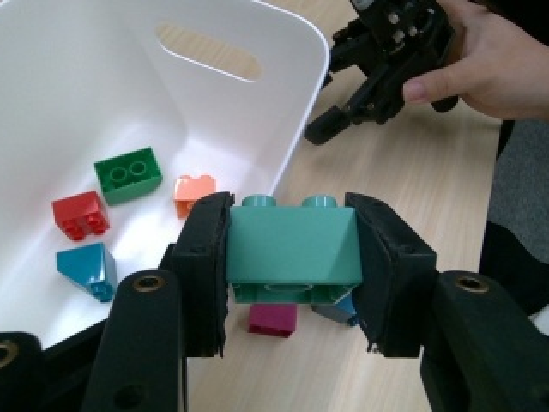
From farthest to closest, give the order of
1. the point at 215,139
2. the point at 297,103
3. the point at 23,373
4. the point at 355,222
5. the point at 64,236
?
the point at 215,139 > the point at 64,236 > the point at 297,103 > the point at 355,222 > the point at 23,373

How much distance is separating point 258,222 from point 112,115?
10.60 inches

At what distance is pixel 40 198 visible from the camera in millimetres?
279

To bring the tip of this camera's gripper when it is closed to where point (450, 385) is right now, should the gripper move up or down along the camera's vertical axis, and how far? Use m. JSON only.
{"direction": "down", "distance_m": 0.025}

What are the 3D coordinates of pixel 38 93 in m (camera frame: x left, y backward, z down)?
(0.160, -0.244, -0.076)

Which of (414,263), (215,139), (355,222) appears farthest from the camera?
(215,139)

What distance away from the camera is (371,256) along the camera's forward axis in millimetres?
88

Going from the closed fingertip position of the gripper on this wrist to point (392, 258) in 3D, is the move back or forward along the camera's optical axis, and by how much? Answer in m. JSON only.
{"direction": "back", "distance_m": 0.035}

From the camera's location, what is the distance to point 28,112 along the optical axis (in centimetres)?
24.2

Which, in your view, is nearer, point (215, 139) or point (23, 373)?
point (23, 373)

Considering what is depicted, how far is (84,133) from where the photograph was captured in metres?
0.300

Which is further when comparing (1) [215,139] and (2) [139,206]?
(1) [215,139]

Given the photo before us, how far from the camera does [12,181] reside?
25.1 centimetres

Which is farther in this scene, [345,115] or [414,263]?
[345,115]

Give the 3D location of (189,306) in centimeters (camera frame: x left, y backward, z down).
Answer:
(1.8, -7.7, 2.1)

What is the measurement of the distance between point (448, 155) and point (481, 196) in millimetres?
50

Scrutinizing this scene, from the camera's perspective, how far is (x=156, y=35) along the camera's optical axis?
0.879 ft

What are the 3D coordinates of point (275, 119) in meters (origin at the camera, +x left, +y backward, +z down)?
(0.000, -0.287, -0.067)

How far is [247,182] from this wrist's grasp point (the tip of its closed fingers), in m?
0.216

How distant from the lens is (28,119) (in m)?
0.244

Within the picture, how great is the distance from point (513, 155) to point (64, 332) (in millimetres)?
1354

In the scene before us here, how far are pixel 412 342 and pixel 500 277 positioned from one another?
356 millimetres

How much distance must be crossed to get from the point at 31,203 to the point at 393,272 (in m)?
0.288

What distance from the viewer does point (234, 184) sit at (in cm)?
32.4

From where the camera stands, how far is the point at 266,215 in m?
0.101

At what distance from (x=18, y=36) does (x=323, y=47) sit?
181 millimetres

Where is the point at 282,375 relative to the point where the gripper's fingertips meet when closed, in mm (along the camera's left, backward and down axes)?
(-1, -148, 112)
